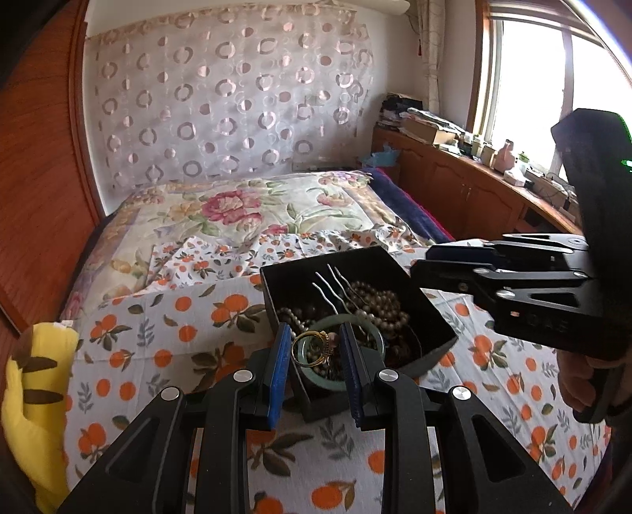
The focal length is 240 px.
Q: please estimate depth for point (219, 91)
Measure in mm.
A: about 1342 mm
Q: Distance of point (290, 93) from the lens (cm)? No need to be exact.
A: about 153 cm
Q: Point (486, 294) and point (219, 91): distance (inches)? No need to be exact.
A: about 78 in
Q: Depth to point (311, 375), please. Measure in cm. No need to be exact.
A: about 18 cm
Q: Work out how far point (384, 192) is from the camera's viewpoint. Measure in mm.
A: about 1190 mm
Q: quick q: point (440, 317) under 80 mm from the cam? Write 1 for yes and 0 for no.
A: 0
